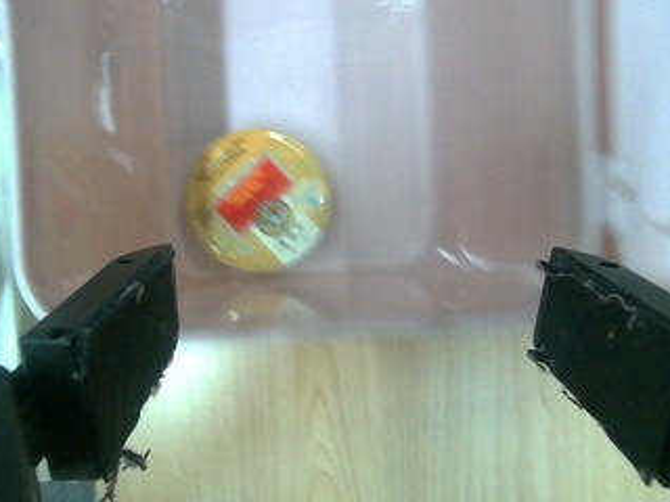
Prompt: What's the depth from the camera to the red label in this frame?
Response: 234 mm.

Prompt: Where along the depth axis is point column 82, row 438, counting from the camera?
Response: 65 mm.

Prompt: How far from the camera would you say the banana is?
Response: No banana in view.

